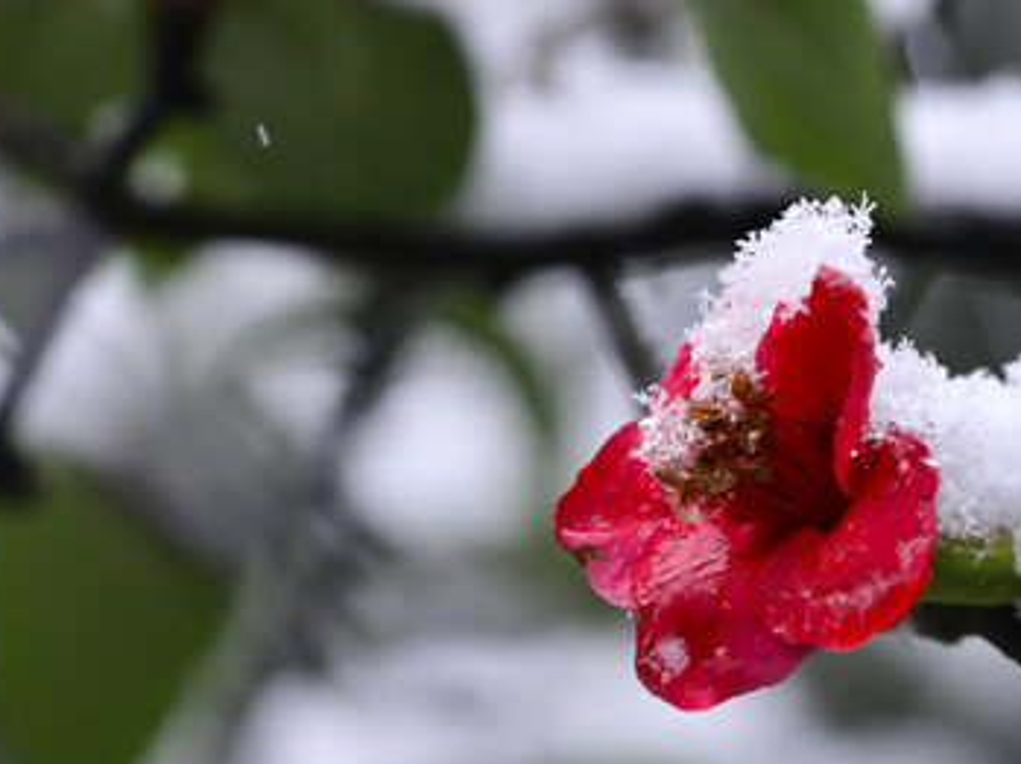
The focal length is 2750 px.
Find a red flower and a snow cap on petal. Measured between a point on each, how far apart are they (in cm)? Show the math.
Red flower: pixel (756, 507), depth: about 22.8 cm
Snow cap on petal: pixel (762, 300), depth: about 21.7 cm
Offset across the image: about 1.6 cm
Depth offset = 22.8 - 21.7 = 1.1 cm
Distance = sqrt(offset across the image^2 + depth offset^2) = sqrt(1.6^2 + 1.1^2) = 1.9 cm
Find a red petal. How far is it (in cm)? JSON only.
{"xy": [823, 364], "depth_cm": 22.0}
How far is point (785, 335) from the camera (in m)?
0.217
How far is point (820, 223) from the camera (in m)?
0.210
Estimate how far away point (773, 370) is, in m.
0.220
